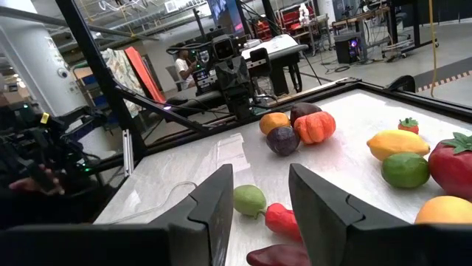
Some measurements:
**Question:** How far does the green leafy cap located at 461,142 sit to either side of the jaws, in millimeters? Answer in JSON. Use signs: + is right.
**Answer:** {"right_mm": 238}

